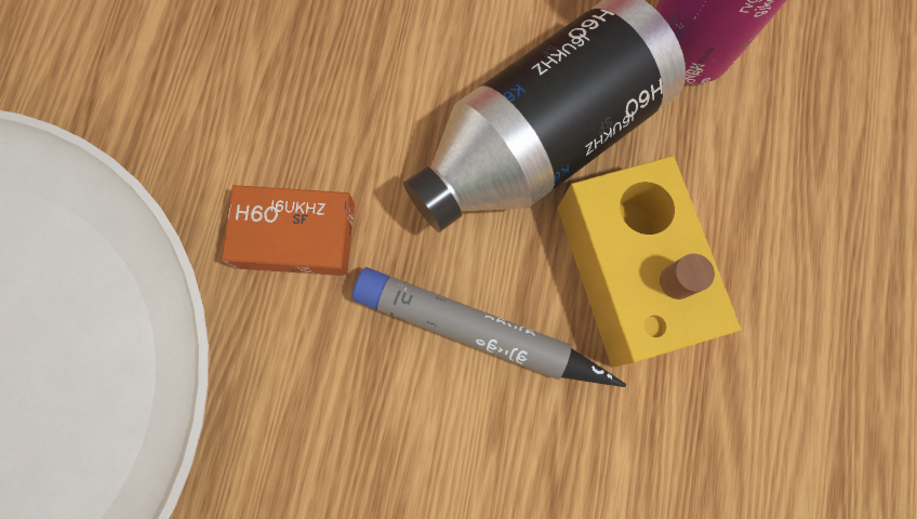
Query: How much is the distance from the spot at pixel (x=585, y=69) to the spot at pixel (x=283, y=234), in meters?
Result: roughly 0.164 meters
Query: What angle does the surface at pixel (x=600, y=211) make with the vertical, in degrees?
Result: roughly 90°
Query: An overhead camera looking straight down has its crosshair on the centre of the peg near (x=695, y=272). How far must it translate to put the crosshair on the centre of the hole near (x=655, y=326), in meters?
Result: roughly 0.024 meters
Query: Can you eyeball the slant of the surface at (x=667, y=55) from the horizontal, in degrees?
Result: roughly 34°
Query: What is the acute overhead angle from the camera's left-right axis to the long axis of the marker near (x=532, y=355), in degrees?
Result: roughly 21°
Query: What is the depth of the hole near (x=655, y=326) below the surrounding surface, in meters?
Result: roughly 0.005 meters
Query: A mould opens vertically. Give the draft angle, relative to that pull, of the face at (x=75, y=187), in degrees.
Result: roughly 63°
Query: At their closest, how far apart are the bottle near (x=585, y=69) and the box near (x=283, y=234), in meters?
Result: roughly 0.029 meters
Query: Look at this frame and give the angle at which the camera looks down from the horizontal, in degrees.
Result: roughly 77°
